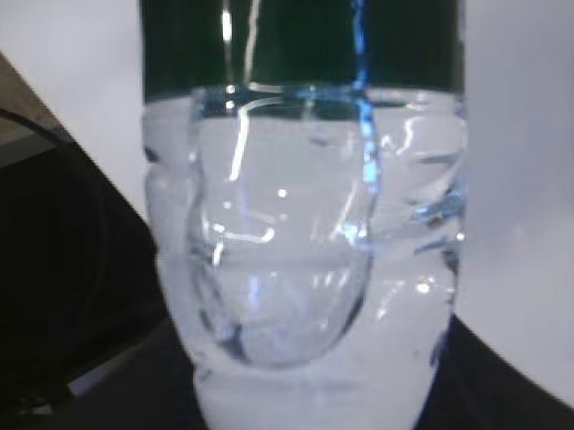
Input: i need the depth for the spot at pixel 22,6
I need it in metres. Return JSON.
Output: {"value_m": 0.312}
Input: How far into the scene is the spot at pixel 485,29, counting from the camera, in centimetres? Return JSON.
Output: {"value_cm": 25.9}
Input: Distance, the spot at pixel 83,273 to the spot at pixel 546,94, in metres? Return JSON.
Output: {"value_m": 0.529}
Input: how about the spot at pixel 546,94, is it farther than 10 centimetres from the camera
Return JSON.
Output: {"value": true}
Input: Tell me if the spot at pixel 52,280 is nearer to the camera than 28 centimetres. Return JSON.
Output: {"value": false}
